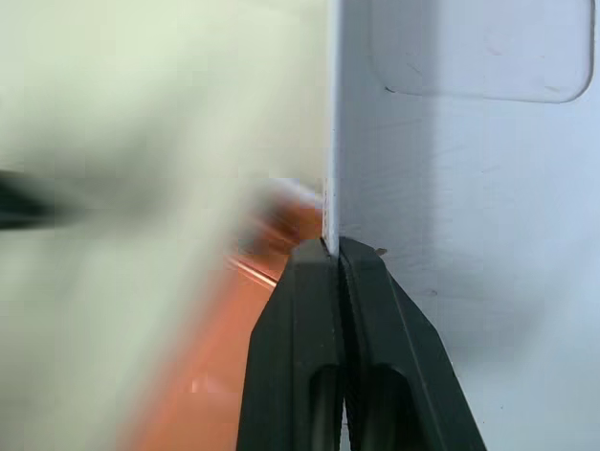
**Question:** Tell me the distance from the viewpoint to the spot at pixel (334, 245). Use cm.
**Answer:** 8.5 centimeters

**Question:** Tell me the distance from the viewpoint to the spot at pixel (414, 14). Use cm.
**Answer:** 13.0 centimeters

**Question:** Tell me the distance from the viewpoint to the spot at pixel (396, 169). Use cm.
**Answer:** 11.9 centimeters

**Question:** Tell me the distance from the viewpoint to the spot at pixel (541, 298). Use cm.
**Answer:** 11.5 centimeters

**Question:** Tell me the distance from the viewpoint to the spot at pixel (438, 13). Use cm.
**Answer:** 13.0 centimeters

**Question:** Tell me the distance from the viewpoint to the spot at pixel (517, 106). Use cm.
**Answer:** 12.9 centimeters

